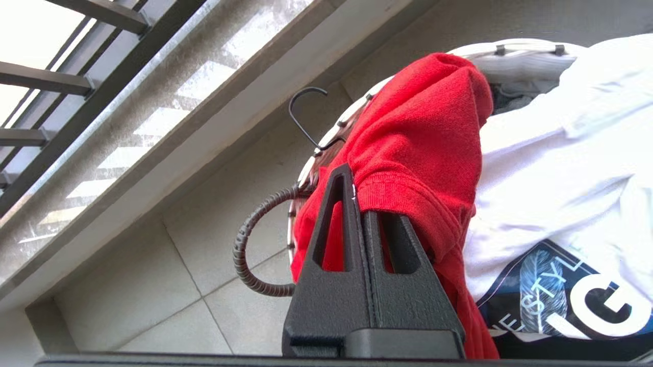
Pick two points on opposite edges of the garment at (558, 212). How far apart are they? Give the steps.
True size ≈ 20.3 cm
Edges: (558, 86), (558, 335)
Size in pixels = 335 − 86 = 249 px
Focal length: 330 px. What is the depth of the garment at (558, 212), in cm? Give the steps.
Distance = focal length × true size ÷ size in pixels = 330 × 20.3 ÷ 249 = 26.9 cm
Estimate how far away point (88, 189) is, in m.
0.55
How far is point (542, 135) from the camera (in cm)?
26.4
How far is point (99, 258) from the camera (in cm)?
85.7
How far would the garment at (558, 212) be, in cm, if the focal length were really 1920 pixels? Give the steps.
Distance = focal length × true size ÷ size in pixels = 1920 × 20.3 ÷ 249 = 156.5 cm
